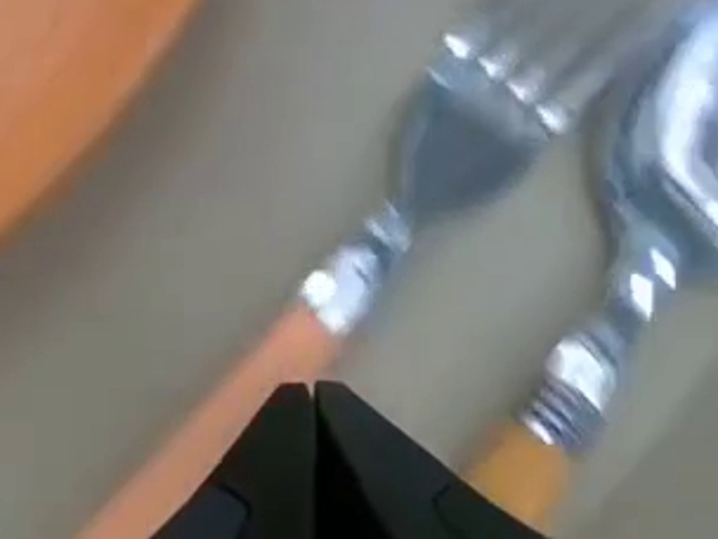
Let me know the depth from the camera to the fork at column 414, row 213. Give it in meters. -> Depth: 0.142m.
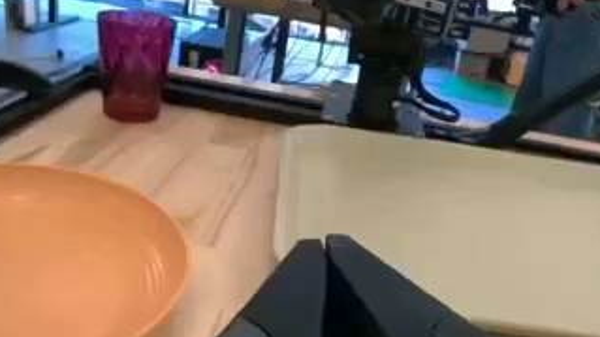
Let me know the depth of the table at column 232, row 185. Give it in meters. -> Depth: 0.565m.
